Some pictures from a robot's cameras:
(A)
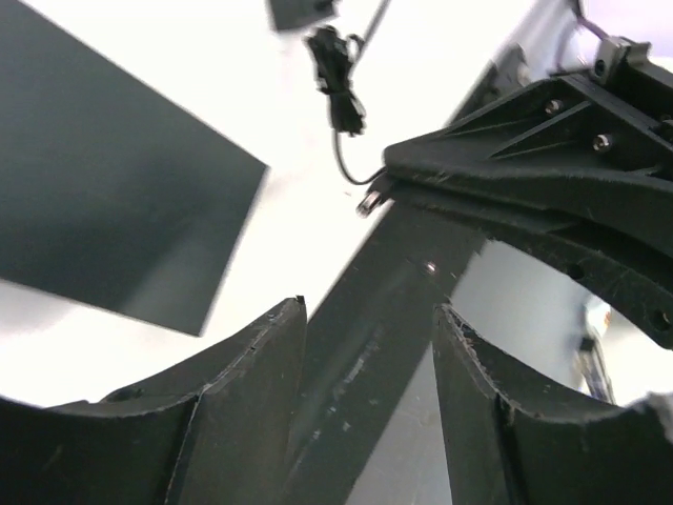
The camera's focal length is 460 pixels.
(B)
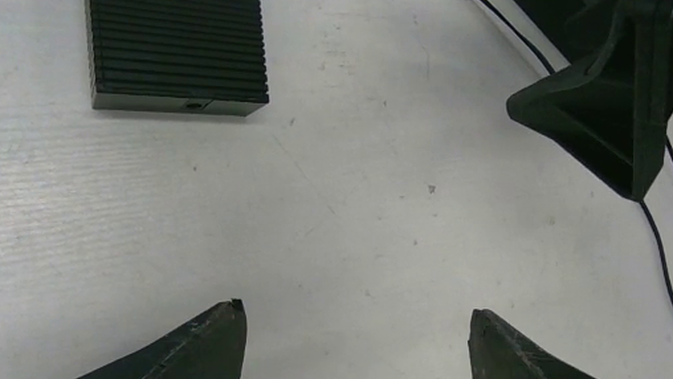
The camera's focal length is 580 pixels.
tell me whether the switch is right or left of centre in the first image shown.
Left.
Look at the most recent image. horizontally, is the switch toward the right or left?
Left.
